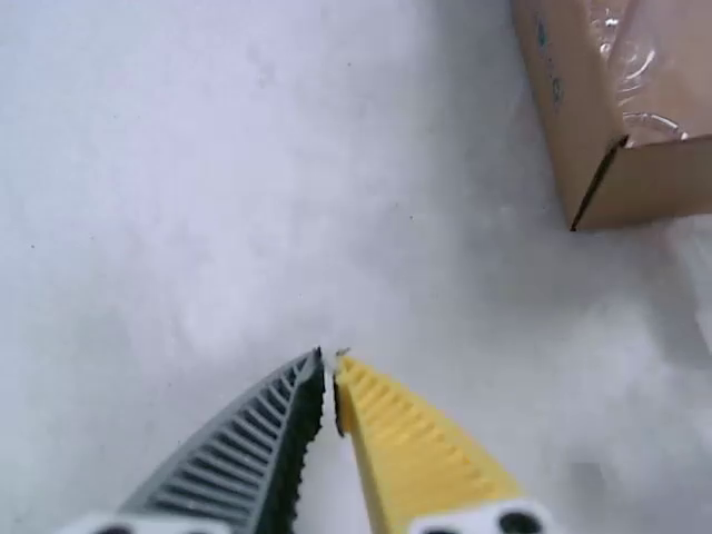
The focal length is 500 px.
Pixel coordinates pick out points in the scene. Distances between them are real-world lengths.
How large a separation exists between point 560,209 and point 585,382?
58 mm

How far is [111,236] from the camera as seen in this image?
193mm

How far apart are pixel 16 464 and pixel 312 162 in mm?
146

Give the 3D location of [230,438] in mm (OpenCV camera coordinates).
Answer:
(-23, 32, 93)

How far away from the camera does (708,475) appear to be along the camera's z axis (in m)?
0.14

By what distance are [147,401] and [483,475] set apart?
0.408ft

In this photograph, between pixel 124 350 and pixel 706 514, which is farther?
pixel 124 350

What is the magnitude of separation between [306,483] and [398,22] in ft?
0.58

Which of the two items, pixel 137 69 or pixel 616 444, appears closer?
pixel 616 444

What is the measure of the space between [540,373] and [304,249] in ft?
0.29

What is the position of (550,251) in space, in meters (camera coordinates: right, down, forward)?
(0.064, -0.005, 0.168)

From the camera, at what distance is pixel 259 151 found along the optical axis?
19.7 centimetres

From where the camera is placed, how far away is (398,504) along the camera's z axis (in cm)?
8.2

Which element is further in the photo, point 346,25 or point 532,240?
point 346,25

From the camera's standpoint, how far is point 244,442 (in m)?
0.09

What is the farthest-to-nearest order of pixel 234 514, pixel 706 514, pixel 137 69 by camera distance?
1. pixel 137 69
2. pixel 706 514
3. pixel 234 514

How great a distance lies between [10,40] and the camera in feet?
0.78

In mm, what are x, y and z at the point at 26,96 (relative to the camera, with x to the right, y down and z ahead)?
(-147, -76, 223)

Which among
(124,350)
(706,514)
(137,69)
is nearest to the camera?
(706,514)

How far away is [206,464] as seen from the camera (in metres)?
0.09

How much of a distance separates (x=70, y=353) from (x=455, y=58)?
181 millimetres

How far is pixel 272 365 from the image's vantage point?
0.549ft

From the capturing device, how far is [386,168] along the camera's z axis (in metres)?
0.19
